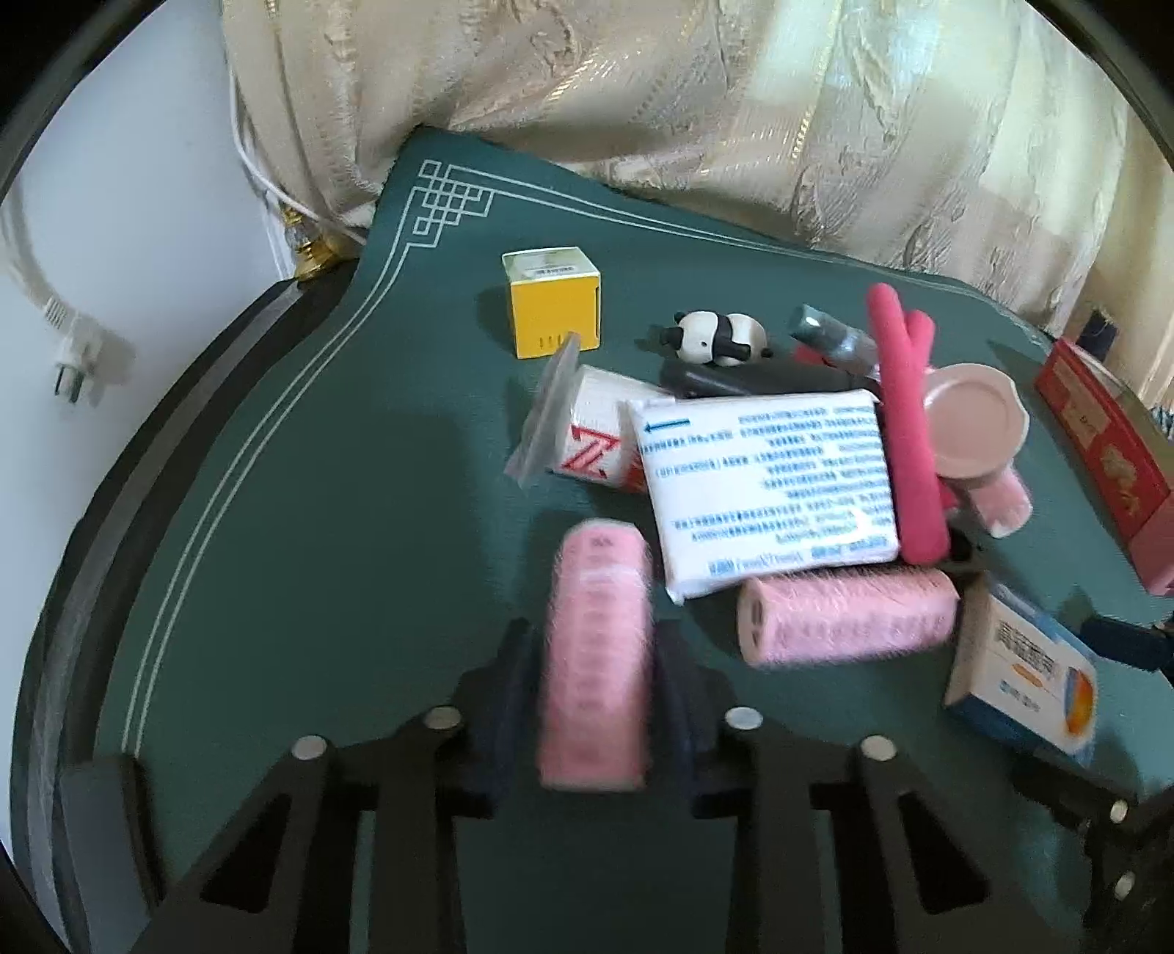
Can the hand, opened 0.5 in, get around the pink hair roller?
No
I'd like to know the distance between the white packet at (762, 485) and the mat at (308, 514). A rough figure will do. Tell me briefly.
Looks like 7 in.
Looking at this photo, what's the depth of the pink hair roller? A rough figure will do. Answer in a sentence.
The depth is 4 in.
Find the distance between the pink hair roller at (596, 654) and the yellow box at (554, 301). A rough figure will do. Answer in a sentence.
They're about 7 in apart.
I'd like the distance from the camera to the mat. A rough figure will do. Tell me briefly.
6 in or so.
